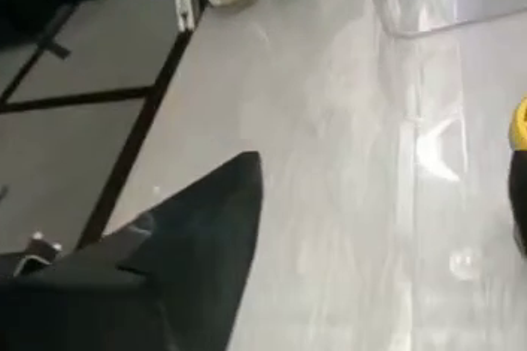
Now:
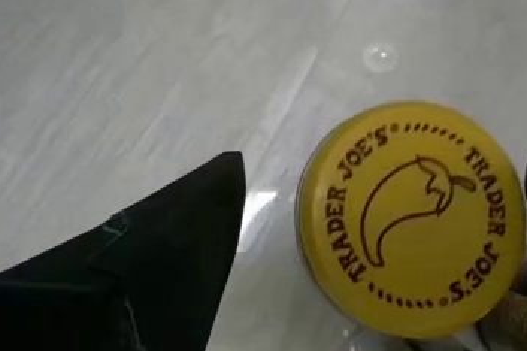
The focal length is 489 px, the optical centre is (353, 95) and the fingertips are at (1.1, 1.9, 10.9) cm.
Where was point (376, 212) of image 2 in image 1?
out of view
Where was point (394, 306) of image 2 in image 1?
out of view
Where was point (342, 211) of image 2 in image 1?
out of view
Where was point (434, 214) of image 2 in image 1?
out of view
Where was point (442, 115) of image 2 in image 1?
out of view
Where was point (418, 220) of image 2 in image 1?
out of view
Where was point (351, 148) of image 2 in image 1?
[525, 112]
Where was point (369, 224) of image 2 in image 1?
out of view
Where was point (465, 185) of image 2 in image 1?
out of view
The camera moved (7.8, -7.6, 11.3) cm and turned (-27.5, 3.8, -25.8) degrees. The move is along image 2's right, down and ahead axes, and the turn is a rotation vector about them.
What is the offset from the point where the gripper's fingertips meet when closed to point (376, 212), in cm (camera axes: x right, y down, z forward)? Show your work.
In image 1: out of view, so can't triangulate
Depth by eye ≈ 10.0 cm
Right of the camera = (x - centre x) × depth / focal length = (376 - 353) × 10.0 / 489 = 0.5 cm
Down from the camera = (y - centre y) × depth / focal length = (212 - 95) × 10.0 / 489 = 2.4 cm
From the fingertips = (right, down, depth) - fingertips = (0.5, 2.4, 10.0) - (1.1, 1.9, 10.9) = (-0.6, 0.5, -0.9) cm
Between the fingers? yes
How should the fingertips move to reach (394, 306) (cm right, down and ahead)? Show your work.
In image 1: out of view, so can't triangulate
Depth by eye ≈ 9.5 cm
Right of the camera = (x - centre x) × depth / focal length = (394 - 353) × 9.5 / 489 = 0.8 cm
Down from the camera = (y - centre y) × depth / focal length = (306 - 95) × 9.5 / 489 = 4.1 cm
From the fingertips = (right, down, depth) - fingertips = (0.8, 4.1, 9.5) - (1.1, 1.9, 10.9) = (-0.3, 2.2, -1.4) cm
Between the fingers? maybe
